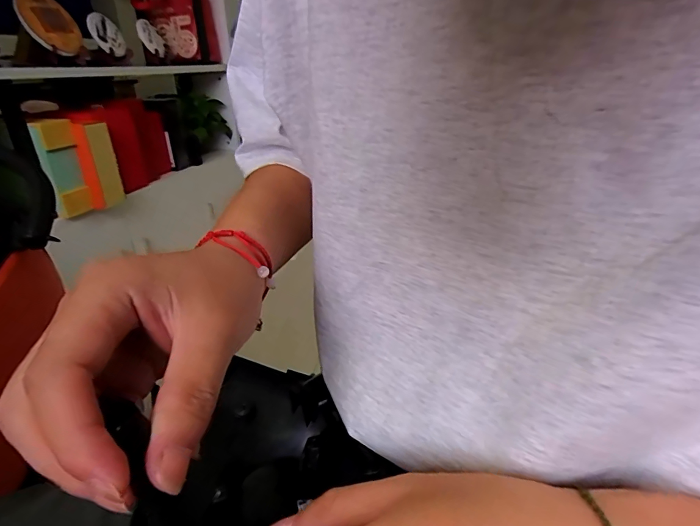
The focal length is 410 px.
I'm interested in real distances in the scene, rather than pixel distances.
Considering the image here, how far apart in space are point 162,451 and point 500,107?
7.07 inches

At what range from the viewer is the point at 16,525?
0.881 feet

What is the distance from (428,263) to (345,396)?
0.101 m

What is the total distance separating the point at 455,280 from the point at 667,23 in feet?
0.390

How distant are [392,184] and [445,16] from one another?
0.077 metres

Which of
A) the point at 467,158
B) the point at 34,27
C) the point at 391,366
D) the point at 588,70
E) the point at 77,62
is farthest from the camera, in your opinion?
the point at 77,62

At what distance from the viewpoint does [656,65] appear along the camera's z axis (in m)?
0.129

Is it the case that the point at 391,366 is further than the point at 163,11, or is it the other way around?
the point at 163,11

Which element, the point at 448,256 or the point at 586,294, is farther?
the point at 448,256

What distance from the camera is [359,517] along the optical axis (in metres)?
0.154

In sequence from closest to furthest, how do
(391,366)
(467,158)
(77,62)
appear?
(467,158) < (391,366) < (77,62)

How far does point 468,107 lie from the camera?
176mm

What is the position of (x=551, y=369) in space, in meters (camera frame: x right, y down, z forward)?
(0.077, 0.041, 0.159)

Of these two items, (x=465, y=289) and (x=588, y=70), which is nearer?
(x=588, y=70)

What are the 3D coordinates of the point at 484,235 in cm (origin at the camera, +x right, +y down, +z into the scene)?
(6.1, -1.2, 18.6)

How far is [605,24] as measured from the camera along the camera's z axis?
0.440ft

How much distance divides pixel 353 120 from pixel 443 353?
129mm

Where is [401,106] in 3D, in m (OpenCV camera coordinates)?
(0.025, -0.076, 0.199)

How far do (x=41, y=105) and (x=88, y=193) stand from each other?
102.3 cm

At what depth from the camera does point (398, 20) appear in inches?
7.40

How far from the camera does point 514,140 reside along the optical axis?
16.7cm

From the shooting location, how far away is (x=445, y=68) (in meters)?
0.177

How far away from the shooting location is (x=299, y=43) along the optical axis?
0.835 feet
